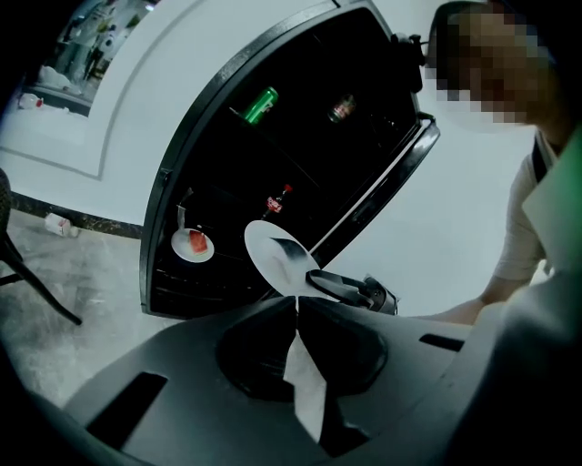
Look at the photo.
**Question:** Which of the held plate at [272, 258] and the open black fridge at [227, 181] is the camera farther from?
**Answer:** The open black fridge

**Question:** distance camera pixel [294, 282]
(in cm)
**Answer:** ~17.0 cm

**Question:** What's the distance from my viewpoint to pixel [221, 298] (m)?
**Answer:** ~0.462 m

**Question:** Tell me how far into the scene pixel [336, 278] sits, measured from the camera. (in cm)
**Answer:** ~19.2 cm

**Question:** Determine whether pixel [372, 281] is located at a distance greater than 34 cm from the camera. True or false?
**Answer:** False

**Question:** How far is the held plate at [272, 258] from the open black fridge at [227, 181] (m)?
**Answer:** ~0.378 m

